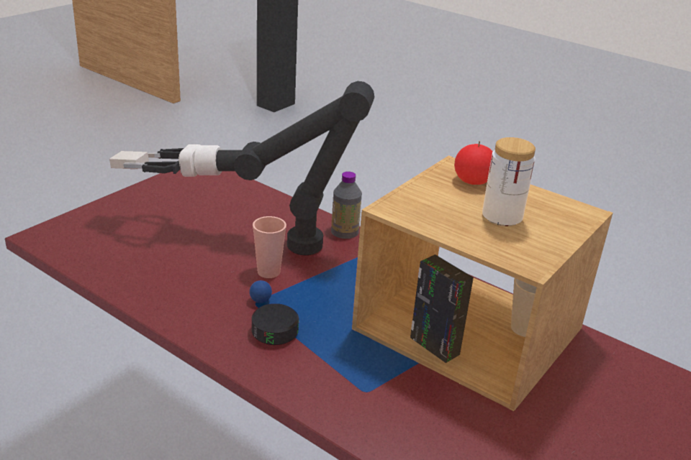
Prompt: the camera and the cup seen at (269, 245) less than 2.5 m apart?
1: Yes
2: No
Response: 1

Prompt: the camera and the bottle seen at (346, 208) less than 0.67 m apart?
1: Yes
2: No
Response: 2

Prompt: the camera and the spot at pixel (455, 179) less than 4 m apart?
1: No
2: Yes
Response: 2

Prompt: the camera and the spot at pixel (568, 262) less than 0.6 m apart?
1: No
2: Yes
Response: 1

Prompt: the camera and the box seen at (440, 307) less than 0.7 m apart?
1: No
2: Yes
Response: 1

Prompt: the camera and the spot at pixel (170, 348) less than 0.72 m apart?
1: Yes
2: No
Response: 2

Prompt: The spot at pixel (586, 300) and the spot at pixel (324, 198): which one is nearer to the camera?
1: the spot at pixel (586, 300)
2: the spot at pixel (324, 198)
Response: 1

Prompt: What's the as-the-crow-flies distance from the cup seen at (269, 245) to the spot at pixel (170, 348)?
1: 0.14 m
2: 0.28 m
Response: 2

